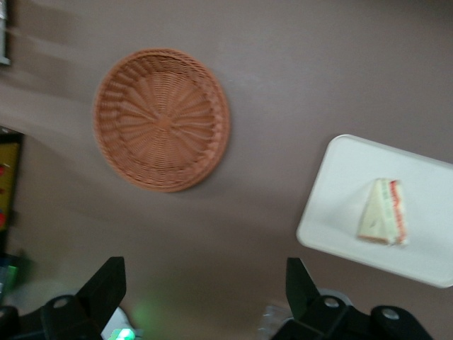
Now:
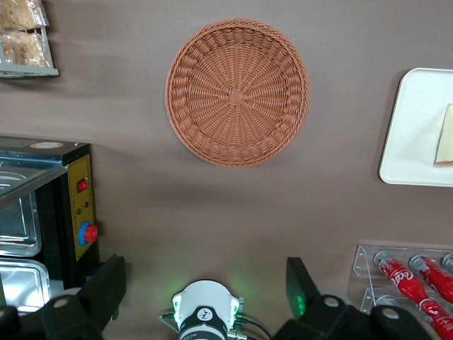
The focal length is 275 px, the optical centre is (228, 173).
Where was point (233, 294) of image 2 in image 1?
[132, 323]
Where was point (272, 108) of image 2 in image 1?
[197, 140]
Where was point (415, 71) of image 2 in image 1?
[344, 137]
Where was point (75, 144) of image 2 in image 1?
[5, 130]
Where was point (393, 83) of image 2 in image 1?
[322, 144]
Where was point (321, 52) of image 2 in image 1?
[255, 98]
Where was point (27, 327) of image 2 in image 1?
on the gripper
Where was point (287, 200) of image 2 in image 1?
[200, 236]
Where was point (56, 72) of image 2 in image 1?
[7, 62]
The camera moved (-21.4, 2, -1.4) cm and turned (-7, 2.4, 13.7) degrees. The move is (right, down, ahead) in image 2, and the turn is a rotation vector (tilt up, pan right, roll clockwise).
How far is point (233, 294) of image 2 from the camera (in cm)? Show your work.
Match in image 1: (132, 323)
Lens distortion: small
With the camera's turn undone = (132, 323) rotated by (7, -2.4, -13.7) degrees = (158, 302)
Shift in x = 158 − 233 = -75 px
Pixels from centre = 158 − 228 = -70 px
Depth = (focal length × move right − pixels from centre × move ahead) ÷ shift = (275 × (-21.4) − (-70) × (-1.4)) ÷ (-75) = (-5885 − 98) ÷ (-75) = -5983 ÷ (-75) = 79.8 cm
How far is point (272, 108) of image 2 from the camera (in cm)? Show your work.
Match in image 1: (197, 140)
Lens distortion: small
With the camera's turn undone = (197, 140) rotated by (7, -2.4, -13.7) degrees = (173, 115)
Shift in x = 173 − 272 = -99 px
Pixels from centre = 173 − 228 = -55 px
Depth = (focal length × move right − pixels from centre × move ahead) ÷ shift = (275 × (-21.4) − (-55) × (-1.4)) ÷ (-99) = (-5885 − 77) ÷ (-99) = -5962 ÷ (-99) = 60.2 cm
